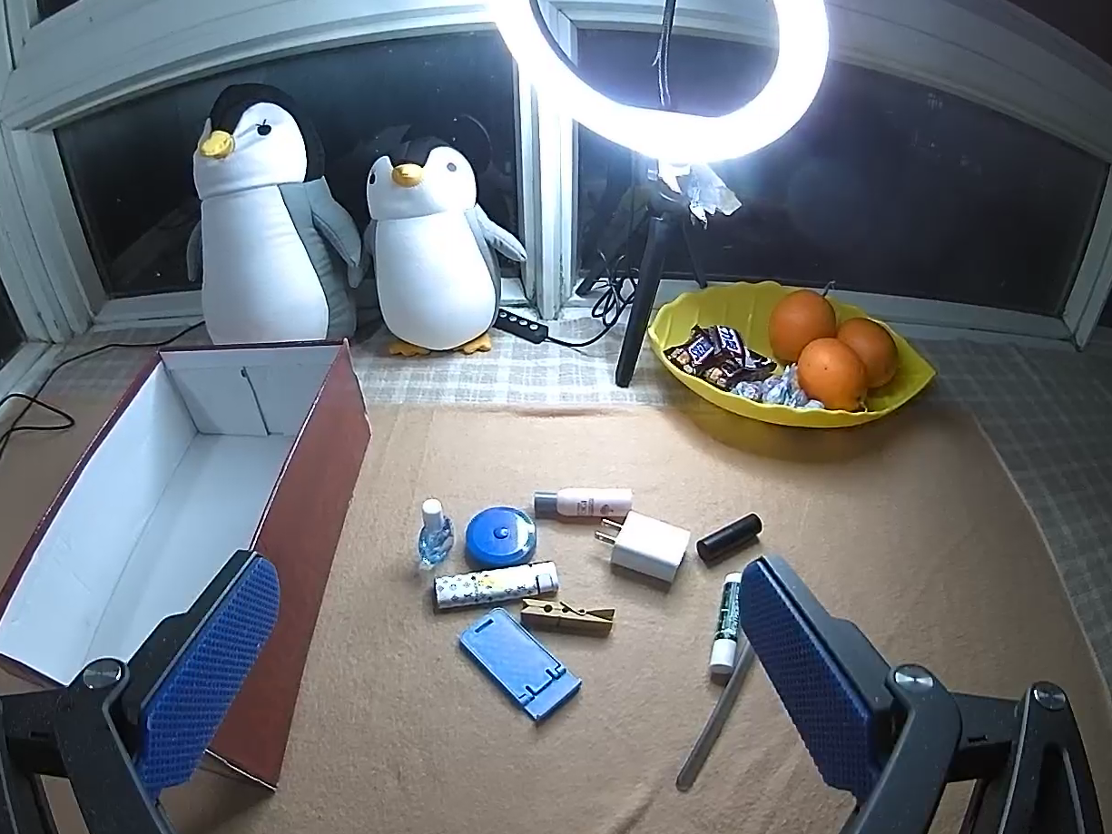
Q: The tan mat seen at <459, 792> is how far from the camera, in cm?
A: About 25.5 cm.
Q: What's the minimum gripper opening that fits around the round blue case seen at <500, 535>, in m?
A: About 0.049 m.
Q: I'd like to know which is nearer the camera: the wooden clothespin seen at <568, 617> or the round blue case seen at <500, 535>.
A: The wooden clothespin.
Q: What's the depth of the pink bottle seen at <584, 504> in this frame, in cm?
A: About 39.7 cm.
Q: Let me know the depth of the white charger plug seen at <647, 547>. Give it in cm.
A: About 35.5 cm.
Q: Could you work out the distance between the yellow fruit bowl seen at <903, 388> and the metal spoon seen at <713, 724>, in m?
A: About 0.384 m.
